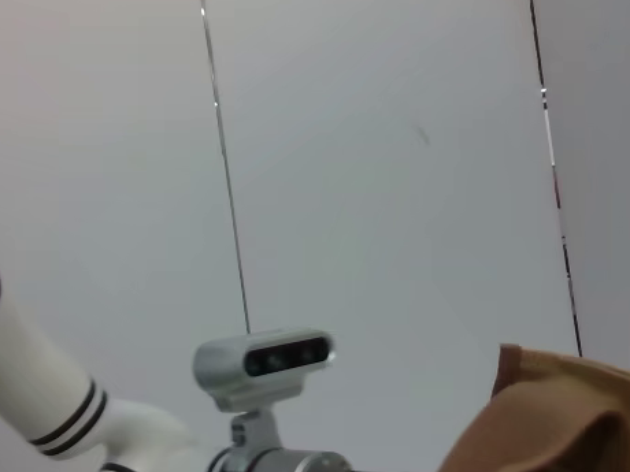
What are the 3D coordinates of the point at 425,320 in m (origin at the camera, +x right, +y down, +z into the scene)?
(0.130, 0.100, 0.974)

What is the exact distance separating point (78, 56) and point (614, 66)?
1.889 feet

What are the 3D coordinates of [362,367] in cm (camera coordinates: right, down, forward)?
(5.5, 15.2, 95.1)

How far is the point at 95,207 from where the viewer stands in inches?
34.70

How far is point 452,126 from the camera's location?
995 millimetres

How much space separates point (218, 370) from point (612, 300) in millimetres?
590

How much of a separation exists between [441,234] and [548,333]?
0.185 metres

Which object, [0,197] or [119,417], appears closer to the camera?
[119,417]

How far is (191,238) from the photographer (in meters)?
0.906

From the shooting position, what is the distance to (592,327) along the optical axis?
3.275 feet

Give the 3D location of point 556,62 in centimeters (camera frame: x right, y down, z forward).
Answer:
(29.0, -20.9, 100.3)

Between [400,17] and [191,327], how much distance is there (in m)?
0.436

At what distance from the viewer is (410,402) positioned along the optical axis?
0.964m

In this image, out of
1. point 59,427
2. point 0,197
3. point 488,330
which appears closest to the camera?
point 59,427

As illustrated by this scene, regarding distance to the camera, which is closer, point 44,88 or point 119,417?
point 119,417

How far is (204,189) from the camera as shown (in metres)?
0.913

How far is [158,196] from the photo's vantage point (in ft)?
2.950

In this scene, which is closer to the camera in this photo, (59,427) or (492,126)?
(59,427)

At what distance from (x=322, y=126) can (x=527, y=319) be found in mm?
344

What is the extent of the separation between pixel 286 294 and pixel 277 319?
3.0 cm

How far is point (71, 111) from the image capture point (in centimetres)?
88.1

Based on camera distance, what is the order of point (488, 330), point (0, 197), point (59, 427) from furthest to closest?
point (488, 330) > point (0, 197) > point (59, 427)

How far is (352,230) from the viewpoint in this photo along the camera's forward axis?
95.6cm
